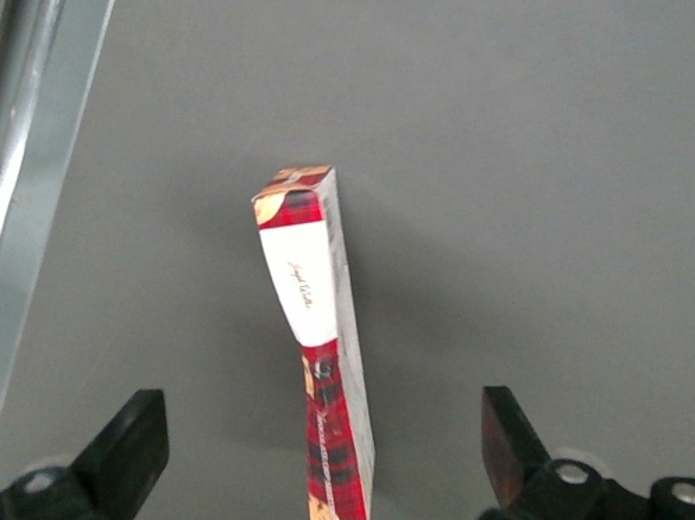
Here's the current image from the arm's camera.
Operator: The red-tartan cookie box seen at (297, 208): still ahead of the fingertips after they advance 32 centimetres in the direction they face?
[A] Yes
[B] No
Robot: B
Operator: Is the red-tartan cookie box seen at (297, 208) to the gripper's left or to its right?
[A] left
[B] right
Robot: A
